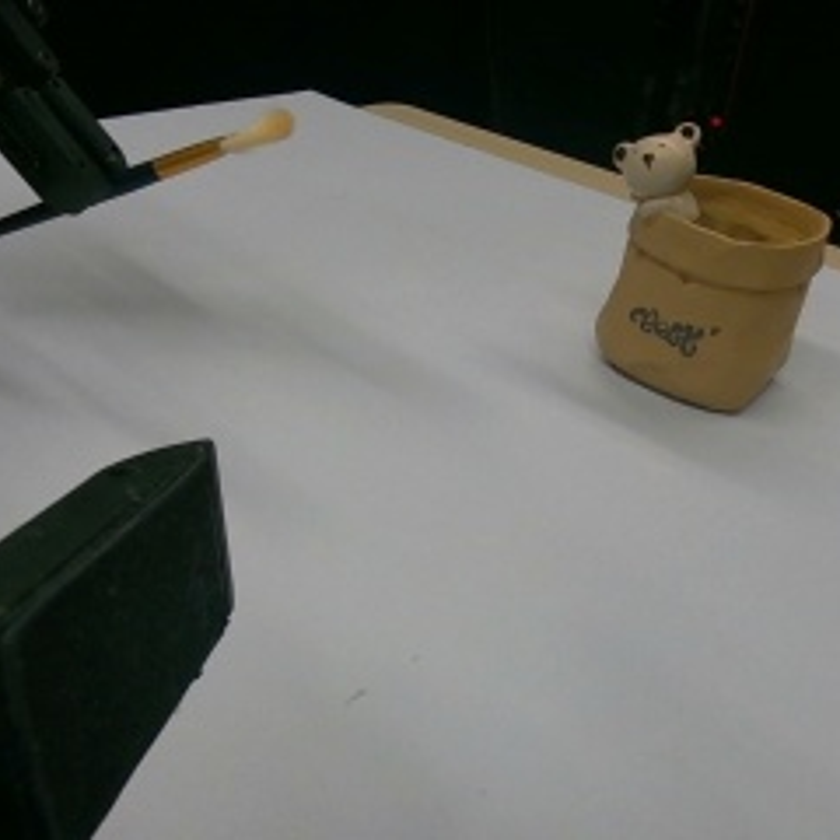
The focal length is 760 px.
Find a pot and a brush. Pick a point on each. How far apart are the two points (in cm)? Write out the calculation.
Pot: pixel (708, 292), depth ≈ 29.1 cm
Brush: pixel (162, 162), depth ≈ 26.7 cm
Offset across the image ≈ 20.2 cm
Depth offset = 29.1 - 26.7 = 2.4 cm
Total distance = √(offset across the image² + depth offset²) = √(20.2² + 2.4²) = 20.3 cm
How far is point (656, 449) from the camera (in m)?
0.298
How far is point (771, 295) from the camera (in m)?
0.289
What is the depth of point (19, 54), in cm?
26.6
